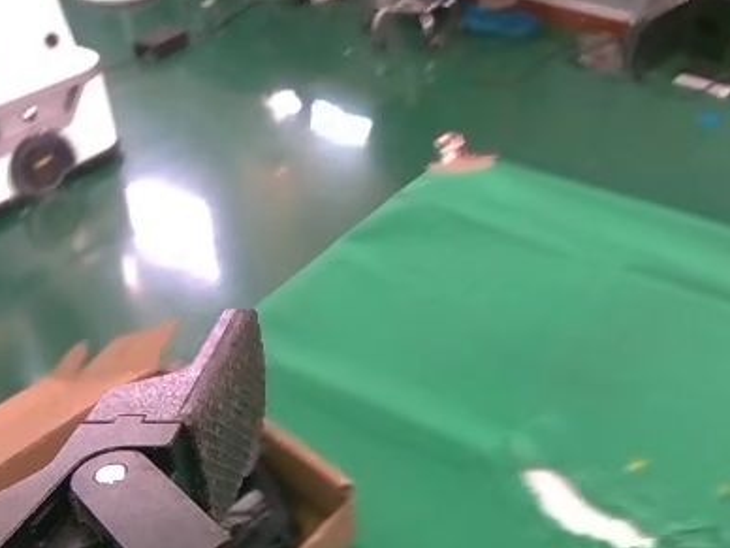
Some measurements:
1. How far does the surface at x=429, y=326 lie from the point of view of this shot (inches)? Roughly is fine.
28 inches
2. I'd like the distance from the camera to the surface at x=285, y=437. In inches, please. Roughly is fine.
21 inches
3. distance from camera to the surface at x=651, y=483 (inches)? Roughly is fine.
22 inches
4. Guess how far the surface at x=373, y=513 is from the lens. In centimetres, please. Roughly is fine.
56 centimetres
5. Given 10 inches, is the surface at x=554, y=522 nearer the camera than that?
no
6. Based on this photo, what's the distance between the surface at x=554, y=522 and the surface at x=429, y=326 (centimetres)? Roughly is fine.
22 centimetres
